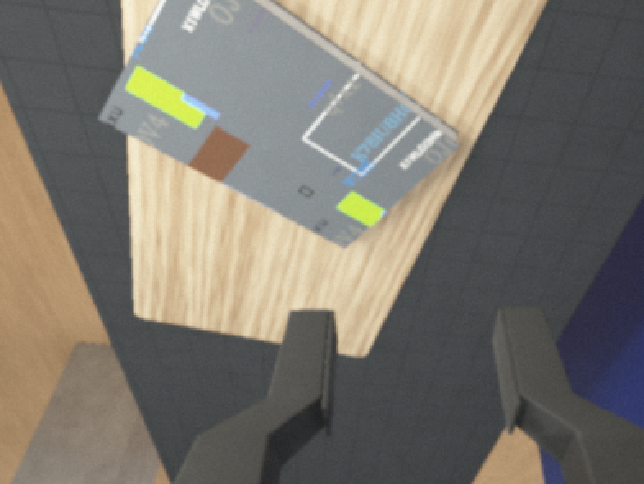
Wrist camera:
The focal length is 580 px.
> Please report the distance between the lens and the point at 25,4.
40.9 cm
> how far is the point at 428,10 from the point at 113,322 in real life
49.6 cm
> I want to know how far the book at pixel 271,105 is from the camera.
42.1 cm
